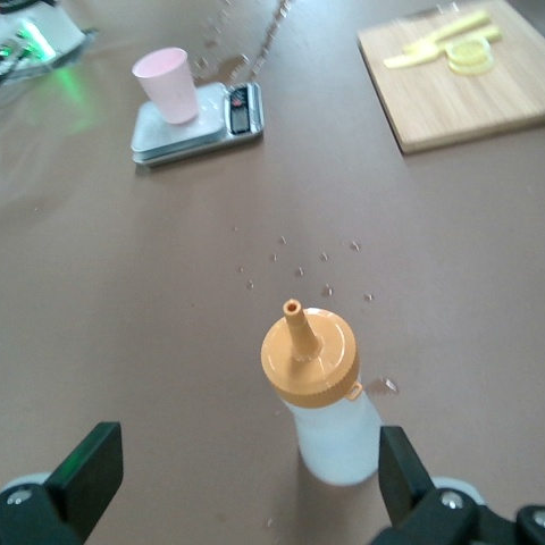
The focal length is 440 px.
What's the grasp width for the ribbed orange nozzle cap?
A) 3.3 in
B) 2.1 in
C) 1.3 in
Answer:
B)
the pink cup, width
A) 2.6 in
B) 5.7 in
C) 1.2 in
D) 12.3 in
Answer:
A)
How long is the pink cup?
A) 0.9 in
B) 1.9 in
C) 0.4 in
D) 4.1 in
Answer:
D)
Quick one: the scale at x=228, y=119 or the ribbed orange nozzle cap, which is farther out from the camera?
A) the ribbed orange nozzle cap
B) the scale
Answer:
B)
